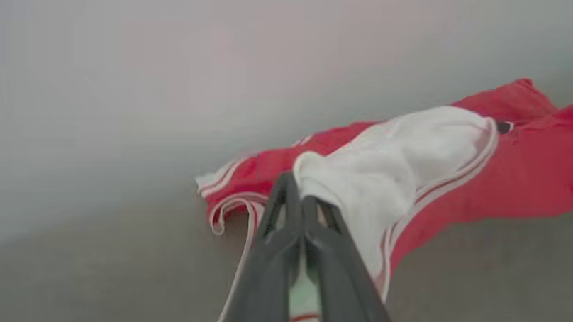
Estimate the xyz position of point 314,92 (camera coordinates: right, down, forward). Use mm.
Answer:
(35, -86, 429)

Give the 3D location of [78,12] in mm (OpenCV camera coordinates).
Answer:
(-185, -132, 303)

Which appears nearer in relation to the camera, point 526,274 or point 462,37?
point 526,274

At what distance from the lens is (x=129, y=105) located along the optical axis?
39.4 cm

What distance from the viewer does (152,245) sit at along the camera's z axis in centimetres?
33.1

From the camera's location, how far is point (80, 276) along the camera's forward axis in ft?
1.055

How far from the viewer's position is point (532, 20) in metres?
0.397

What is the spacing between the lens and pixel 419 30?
382 millimetres

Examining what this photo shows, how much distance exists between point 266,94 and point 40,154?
26.5 cm

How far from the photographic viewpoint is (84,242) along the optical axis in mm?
343

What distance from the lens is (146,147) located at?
44.5cm

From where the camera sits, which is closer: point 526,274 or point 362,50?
point 526,274

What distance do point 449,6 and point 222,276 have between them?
359 millimetres

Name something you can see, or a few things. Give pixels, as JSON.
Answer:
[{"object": "garment", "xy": [558, 167]}]

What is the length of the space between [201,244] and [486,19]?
399 millimetres

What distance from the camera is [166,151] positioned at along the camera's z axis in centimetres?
45.9

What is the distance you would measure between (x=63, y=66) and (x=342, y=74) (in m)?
0.297

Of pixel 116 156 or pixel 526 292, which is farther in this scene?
pixel 116 156
